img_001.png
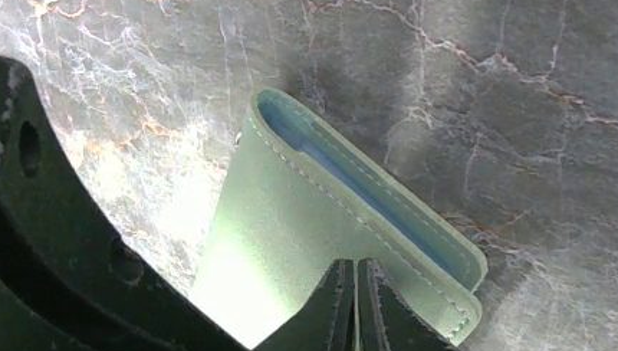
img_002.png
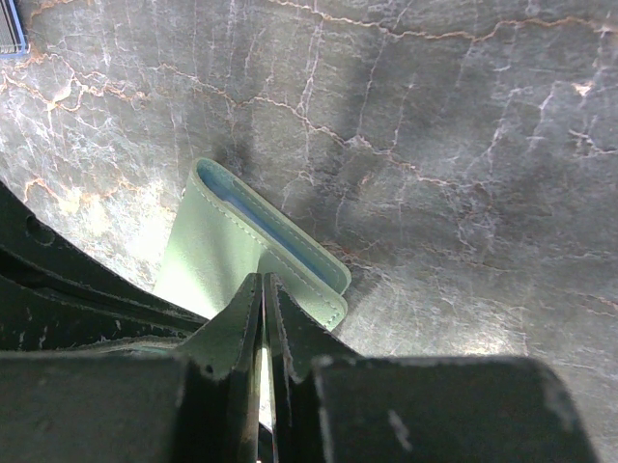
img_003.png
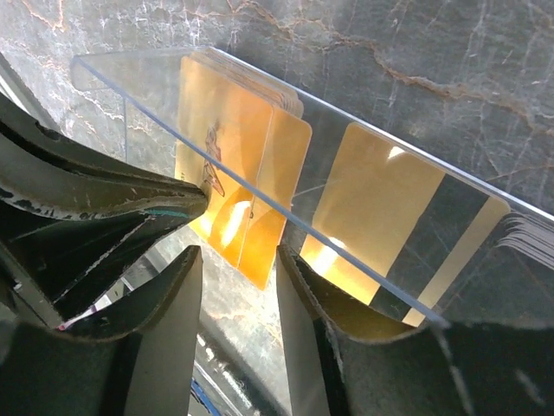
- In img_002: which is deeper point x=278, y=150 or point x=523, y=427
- point x=278, y=150
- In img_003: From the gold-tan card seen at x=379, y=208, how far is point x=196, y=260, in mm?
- 67mm
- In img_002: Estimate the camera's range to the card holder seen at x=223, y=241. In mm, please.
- 157mm
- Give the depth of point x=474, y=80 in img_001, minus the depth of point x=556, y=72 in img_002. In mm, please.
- 32mm
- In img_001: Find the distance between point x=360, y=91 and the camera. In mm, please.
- 150mm
